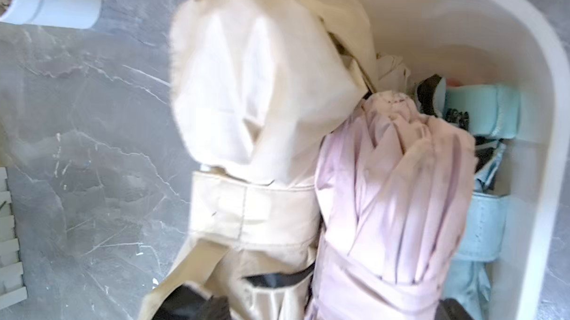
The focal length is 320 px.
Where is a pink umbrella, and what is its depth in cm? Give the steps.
Position in the image: (396, 166)
Edges: (318, 249), (446, 271)
Apparent span = √((446 - 318)² + (271 - 249)²) = 130 px
True span ≈ 5.3 cm
Depth = focal length · true span / apparent span = 320 · 5.3 / 130 = 13.0 cm
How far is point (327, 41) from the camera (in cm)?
11.1
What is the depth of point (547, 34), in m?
0.119
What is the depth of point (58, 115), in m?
0.465
